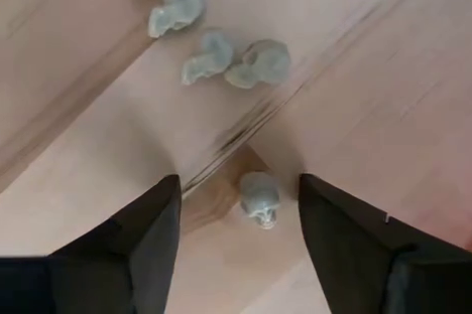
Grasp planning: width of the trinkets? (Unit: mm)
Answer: 12
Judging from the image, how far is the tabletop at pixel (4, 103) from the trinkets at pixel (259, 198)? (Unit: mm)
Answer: 86
